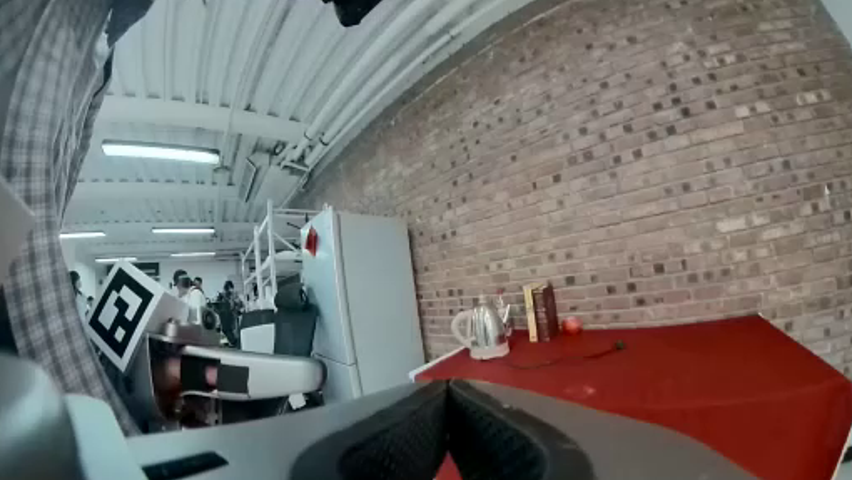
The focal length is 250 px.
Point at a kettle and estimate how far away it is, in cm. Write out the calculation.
Location: (480, 330)
Endpoints: (451, 327), (505, 327)
Size in pixels = 505 - 451 = 54 px
Real size ≈ 20.9 cm
Distance = focal length · real size / size in pixels = 250 · 20.9 / 54 = 96.8 cm
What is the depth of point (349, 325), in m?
1.246
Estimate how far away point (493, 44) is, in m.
1.227
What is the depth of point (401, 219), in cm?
163.2
